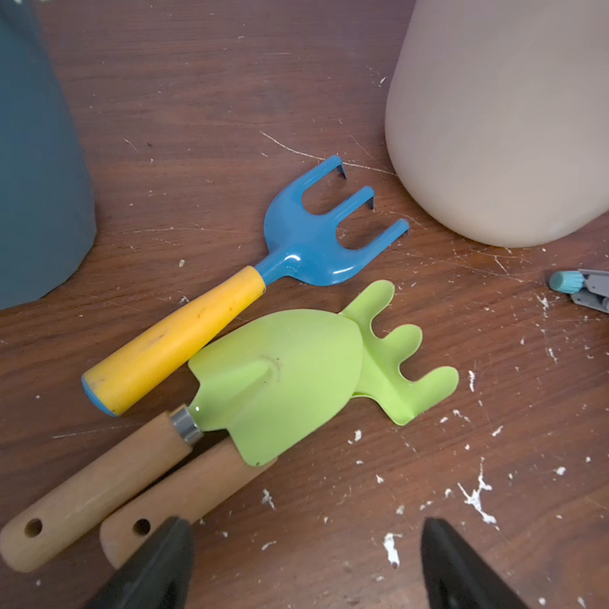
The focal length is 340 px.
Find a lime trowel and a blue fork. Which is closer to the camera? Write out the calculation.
Lime trowel: pixel (276, 375), depth ≈ 17.7 cm
Blue fork: pixel (307, 255), depth ≈ 20.7 cm
Comparison: 17.7 < 20.7
Closer to the camera: lime trowel
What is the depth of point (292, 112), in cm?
27.0
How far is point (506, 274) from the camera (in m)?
0.25
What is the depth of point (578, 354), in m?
0.24
